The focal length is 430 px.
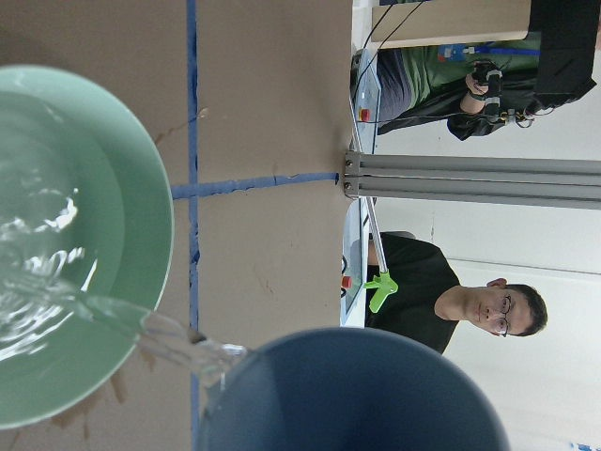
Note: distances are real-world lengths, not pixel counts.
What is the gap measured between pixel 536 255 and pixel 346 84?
213.0cm

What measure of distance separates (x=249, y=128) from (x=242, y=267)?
11.8cm

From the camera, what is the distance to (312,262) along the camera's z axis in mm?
545

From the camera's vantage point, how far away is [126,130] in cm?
17.9

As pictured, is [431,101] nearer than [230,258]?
No

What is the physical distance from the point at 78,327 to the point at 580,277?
8.658 feet

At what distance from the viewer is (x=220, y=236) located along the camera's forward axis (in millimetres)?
333

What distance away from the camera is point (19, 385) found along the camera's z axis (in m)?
0.155

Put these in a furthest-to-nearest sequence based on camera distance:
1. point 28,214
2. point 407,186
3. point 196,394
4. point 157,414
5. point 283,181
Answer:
1. point 407,186
2. point 283,181
3. point 196,394
4. point 157,414
5. point 28,214

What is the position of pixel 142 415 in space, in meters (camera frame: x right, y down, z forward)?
(-0.097, 0.117, 0.264)

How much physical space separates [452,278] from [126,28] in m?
1.527

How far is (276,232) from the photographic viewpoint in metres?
0.433

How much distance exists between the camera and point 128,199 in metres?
0.200

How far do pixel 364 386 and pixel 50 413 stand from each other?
122 mm

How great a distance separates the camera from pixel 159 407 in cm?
27.8

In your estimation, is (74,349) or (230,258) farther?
(230,258)

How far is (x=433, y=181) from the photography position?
0.594 meters

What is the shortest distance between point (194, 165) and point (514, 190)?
43.7cm

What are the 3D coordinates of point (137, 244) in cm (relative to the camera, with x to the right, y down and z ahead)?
(-7.8, 1.0, 20.5)

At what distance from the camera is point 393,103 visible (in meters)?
1.413

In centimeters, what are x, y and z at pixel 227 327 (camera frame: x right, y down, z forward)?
(-6.0, 8.4, 35.5)

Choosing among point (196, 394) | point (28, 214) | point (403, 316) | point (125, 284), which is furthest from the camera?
point (403, 316)
